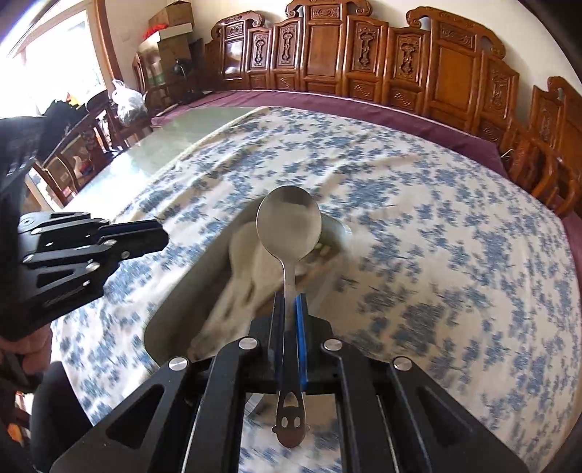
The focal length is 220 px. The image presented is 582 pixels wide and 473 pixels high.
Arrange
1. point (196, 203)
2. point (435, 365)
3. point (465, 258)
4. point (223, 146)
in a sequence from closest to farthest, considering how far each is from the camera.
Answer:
point (435, 365), point (465, 258), point (196, 203), point (223, 146)

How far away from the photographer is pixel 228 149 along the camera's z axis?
1.470ft

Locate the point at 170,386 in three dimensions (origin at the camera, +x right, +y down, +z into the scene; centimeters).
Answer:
(-3.9, 4.6, 5.5)

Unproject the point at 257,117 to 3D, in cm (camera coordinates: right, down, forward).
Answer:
(-9.0, -35.8, 54.7)

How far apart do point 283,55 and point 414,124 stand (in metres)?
0.91

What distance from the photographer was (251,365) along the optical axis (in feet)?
0.24

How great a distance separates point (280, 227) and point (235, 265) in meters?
0.11

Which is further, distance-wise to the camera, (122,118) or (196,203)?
(122,118)

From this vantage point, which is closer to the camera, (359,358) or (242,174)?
(359,358)

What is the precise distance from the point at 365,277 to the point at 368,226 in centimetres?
7.7

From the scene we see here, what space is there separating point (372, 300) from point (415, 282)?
0.193 feet

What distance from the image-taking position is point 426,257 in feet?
0.80

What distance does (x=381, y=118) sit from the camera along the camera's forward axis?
76.7cm

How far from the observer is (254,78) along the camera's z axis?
119.7 centimetres

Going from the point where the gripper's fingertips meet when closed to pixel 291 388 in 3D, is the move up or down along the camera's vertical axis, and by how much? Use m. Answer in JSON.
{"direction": "down", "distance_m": 0.029}

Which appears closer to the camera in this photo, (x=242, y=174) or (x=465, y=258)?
(x=465, y=258)

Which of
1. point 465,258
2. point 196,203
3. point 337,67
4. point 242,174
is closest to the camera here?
point 465,258

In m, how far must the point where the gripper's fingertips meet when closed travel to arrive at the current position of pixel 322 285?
0.11

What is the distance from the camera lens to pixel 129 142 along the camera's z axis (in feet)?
3.89

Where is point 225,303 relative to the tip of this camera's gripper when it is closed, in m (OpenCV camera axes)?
(-0.065, 0.022, 0.085)

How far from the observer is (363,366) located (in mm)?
68

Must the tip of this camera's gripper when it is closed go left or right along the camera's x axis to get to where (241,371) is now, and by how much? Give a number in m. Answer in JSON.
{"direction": "left", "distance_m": 0.018}

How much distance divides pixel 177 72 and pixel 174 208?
162.7 centimetres

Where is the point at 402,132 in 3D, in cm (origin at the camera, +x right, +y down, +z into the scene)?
(27.8, -27.9, 45.1)

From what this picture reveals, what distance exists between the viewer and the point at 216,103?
43.77 inches

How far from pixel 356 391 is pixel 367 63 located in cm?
128.4

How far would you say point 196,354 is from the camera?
198 millimetres
